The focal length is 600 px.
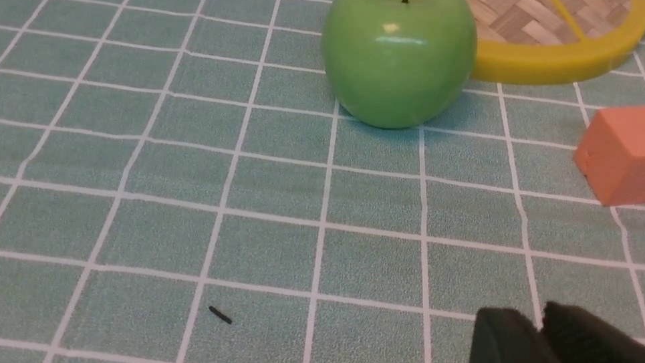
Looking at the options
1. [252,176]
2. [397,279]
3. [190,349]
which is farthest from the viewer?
[252,176]

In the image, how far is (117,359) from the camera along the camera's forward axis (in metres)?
0.220

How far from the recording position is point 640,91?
1.261ft

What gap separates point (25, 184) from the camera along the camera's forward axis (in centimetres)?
27.3

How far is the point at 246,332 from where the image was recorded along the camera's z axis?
0.770 feet

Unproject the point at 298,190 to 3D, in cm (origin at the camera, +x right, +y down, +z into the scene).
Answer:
(-1.2, 0.5, 29.1)

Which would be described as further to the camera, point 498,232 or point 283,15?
point 283,15

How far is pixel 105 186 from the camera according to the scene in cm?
27.8

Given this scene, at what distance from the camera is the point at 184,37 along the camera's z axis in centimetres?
36.8

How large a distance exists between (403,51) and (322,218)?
0.285 feet

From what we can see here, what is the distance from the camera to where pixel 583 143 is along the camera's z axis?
0.321m

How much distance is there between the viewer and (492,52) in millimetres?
361

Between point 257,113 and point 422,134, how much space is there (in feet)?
0.295

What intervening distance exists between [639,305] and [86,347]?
0.761ft

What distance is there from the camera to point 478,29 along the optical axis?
1.214 feet

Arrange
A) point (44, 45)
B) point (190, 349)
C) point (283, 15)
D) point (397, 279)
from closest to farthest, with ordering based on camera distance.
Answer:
1. point (190, 349)
2. point (397, 279)
3. point (44, 45)
4. point (283, 15)

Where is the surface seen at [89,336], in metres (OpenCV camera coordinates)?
(-0.089, 0.059, 0.225)

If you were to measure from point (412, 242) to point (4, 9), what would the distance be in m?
0.285

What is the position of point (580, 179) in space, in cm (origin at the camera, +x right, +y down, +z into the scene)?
(13.4, -0.1, 32.1)

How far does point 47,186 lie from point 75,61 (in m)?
0.097

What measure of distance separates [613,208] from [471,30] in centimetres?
11.4

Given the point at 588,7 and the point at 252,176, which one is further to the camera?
the point at 588,7

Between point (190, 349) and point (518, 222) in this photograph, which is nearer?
point (190, 349)
